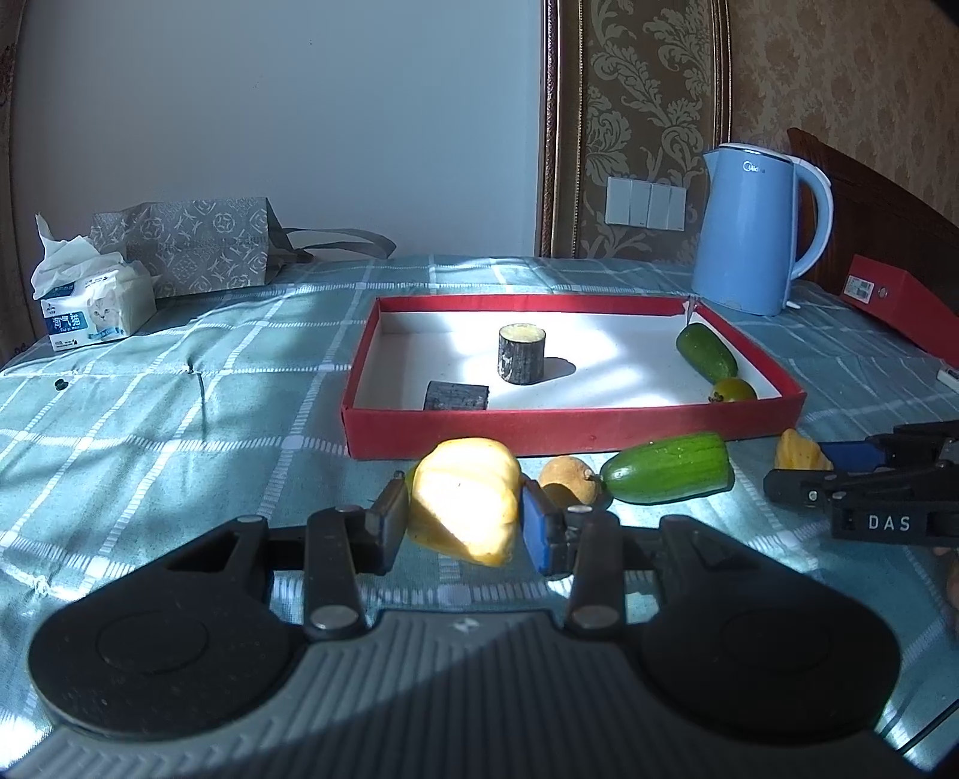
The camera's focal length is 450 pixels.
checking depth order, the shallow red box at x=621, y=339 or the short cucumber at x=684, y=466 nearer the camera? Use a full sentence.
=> Between the shallow red box at x=621, y=339 and the short cucumber at x=684, y=466, the one that comes first in depth is the short cucumber.
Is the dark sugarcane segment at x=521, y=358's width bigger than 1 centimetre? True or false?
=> True.
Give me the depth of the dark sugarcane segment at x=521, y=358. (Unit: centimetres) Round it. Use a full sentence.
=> The depth of the dark sugarcane segment at x=521, y=358 is 30 centimetres.
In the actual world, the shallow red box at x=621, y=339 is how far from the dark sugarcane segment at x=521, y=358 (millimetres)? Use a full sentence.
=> The segment joining the shallow red box at x=621, y=339 and the dark sugarcane segment at x=521, y=358 has a length of 136 millimetres.
